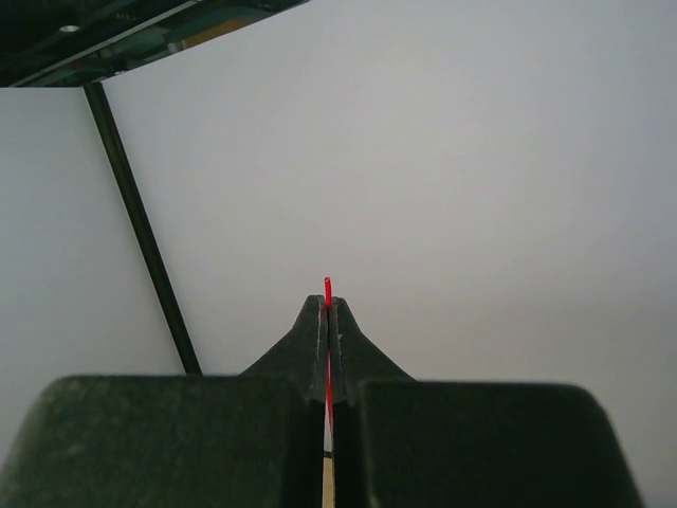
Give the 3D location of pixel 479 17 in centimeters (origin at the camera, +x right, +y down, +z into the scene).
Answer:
(19.1, -33.1, 56.9)

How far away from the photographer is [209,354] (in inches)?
45.33

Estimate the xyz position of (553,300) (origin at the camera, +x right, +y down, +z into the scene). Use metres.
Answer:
(0.338, 0.069, 0.657)

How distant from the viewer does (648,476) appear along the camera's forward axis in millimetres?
697

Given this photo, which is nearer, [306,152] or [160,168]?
[306,152]

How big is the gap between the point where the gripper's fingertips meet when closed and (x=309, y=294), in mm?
747

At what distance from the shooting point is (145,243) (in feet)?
3.55

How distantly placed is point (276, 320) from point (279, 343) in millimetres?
894

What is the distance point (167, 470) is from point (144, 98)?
105.5cm

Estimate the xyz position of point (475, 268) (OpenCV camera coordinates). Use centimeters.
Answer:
(22.5, 2.0, 69.7)

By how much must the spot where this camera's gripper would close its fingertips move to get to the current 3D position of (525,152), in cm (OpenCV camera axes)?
(27.3, -16.8, 45.1)

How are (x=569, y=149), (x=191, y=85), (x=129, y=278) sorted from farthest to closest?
(x=129, y=278)
(x=191, y=85)
(x=569, y=149)

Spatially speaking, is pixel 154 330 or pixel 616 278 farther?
pixel 154 330

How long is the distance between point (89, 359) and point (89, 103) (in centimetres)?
60.5

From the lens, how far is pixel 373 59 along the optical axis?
653mm

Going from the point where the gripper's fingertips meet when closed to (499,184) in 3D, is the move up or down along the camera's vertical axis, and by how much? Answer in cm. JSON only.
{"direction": "up", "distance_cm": 12.7}

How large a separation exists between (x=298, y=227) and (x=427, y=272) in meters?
0.27

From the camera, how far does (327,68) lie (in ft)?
2.28

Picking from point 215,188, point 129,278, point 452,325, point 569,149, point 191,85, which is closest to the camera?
point 569,149

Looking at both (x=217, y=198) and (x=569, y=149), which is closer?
(x=569, y=149)

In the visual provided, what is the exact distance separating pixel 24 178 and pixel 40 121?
5.21 inches

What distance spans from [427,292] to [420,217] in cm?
14.2

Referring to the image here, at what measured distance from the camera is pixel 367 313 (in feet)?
2.75

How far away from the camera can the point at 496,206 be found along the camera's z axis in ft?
2.12

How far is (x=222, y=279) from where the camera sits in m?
1.01

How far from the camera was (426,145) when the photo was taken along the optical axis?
0.66m

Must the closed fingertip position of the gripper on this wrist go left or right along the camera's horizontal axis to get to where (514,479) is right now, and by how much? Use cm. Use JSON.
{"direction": "right", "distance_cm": 1.8}
